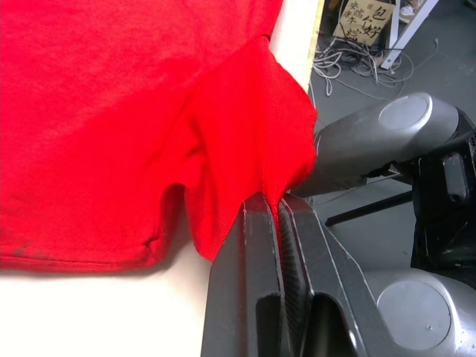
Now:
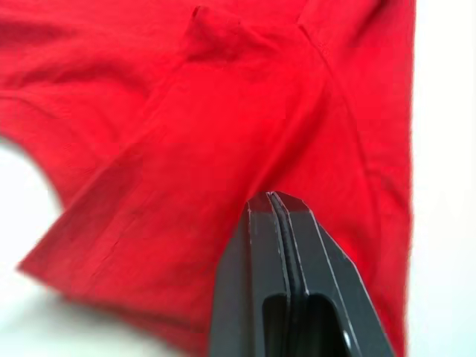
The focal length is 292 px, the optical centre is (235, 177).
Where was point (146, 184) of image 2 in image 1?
out of view
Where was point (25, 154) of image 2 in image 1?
out of view
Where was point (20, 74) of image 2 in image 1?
out of view
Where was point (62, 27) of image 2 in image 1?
out of view
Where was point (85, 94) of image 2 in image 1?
out of view
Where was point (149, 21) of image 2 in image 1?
out of view
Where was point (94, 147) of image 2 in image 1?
out of view
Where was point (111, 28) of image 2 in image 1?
out of view
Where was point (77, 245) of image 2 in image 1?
out of view
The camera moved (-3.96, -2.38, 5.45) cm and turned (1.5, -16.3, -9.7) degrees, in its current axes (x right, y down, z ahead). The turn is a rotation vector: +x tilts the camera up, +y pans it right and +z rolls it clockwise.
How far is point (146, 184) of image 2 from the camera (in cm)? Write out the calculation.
In image 1: out of view, so can't triangulate
Estimated depth ≈ 9.8 cm
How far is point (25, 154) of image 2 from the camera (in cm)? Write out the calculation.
In image 1: out of view, so can't triangulate
Estimated depth ≈ 11.4 cm
